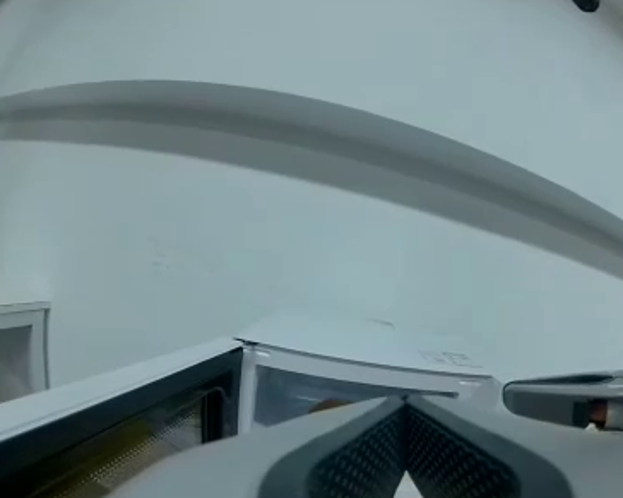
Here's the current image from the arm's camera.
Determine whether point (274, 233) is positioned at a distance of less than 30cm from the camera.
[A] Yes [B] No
B
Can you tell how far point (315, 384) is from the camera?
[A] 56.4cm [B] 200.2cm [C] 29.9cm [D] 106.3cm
A
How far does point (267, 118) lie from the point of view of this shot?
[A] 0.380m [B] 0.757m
B
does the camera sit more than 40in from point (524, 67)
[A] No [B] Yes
A
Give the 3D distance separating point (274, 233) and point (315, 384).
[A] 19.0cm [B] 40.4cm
B
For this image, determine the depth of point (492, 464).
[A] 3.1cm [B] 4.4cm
B
